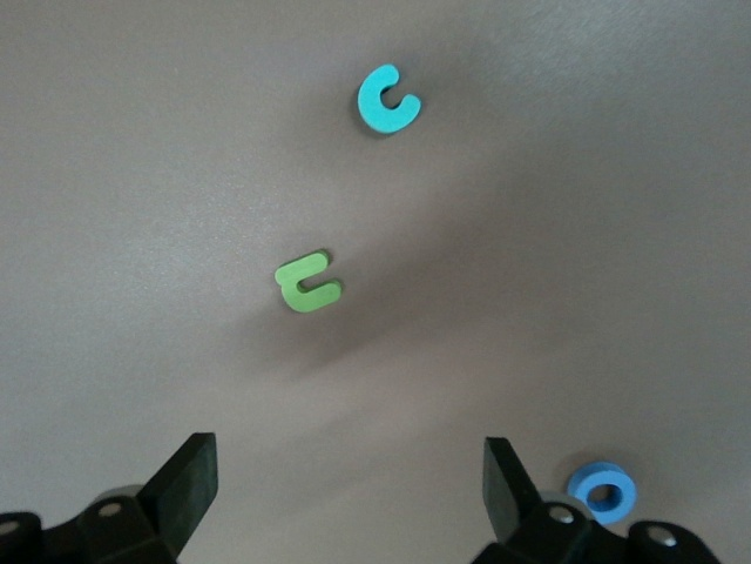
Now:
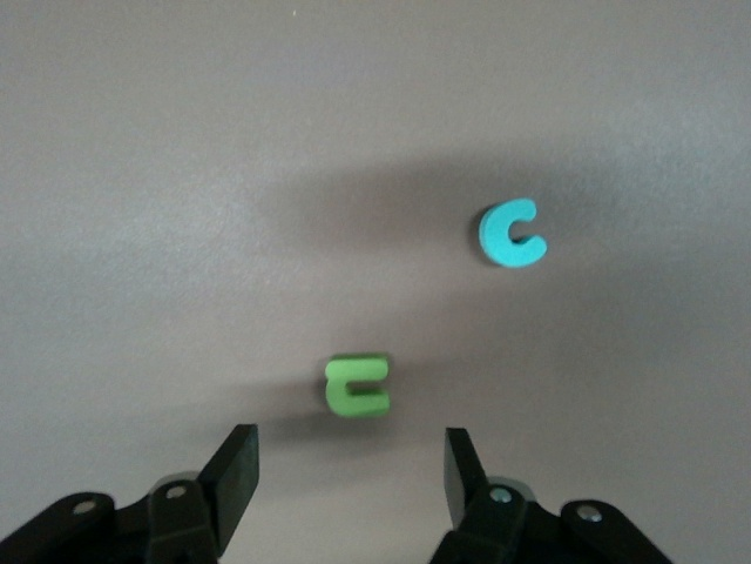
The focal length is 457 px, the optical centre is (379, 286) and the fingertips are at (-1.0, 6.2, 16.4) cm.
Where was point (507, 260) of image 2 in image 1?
[390, 126]
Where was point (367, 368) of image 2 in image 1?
[310, 264]
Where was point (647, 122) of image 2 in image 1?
out of view
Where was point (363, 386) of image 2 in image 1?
[312, 280]
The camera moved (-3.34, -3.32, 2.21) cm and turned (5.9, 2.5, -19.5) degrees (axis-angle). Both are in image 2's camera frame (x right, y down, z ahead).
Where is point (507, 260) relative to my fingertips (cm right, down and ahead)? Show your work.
Match in image 1: (390, 126)
Lens distortion: small
Corrected for the turn = (390, 126) rotated by (-5.9, -2.5, 19.5) degrees = (414, 186)
Disparity in x = 414 - 507 = -93 px
Pixels from centre = 414 - 379 = 35 px
Depth = (focal length · move right - pixels from centre · move ahead) / disparity = (457 · (-3.34) - 35 · 2.21) / (-93) = (-1526.38 - 77.35) / (-93) = -1603.73 / (-93) = 17.2 cm
Right of the camera = (x - centre x) · depth / focal length = (507 - 379) · 17.2 / 457 = 4.8 cm
Down from the camera = (y - centre y) · depth / focal length = (260 - 286) · 17.2 / 457 = -1.0 cm
From the fingertips = (right, down, depth) - fingertips = (4.8, -1.0, 17.2) - (-1.0, 6.2, 16.4) = (5.8, -7.2, 0.8) cm
Is that point where the fingertips would close? no
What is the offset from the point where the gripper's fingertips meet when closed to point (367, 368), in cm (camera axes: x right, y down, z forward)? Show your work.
Match in image 1: (310, 264)
Lens distortion: small
Corrected for the turn = (310, 264) rotated by (-5.9, -2.5, 19.5) degrees = (293, 285)
Disparity in y = 285 - 368 = -83 px
Pixels from centre = 285 - 286 = -1 px
Depth = (focal length · move down - pixels from centre · move ahead) / disparity = (457 · (-3.32) - (-1) · 2.21) / (-83) = (-1517.24 - (-2.21)) / (-83) = -1515.03 / (-83) = 18.3 cm
Right of the camera = (x - centre x) · depth / focal length = (367 - 379) · 18.3 / 457 = -0.5 cm
Down from the camera = (y - centre y) · depth / focal length = (368 - 286) · 18.3 / 457 = 3.3 cm
From the fingertips = (right, down, depth) - fingertips = (-0.5, 3.3, 18.3) - (-1.0, 6.2, 16.4) = (0.5, -2.9, 1.9) cm
Is that point where the fingertips would close? no
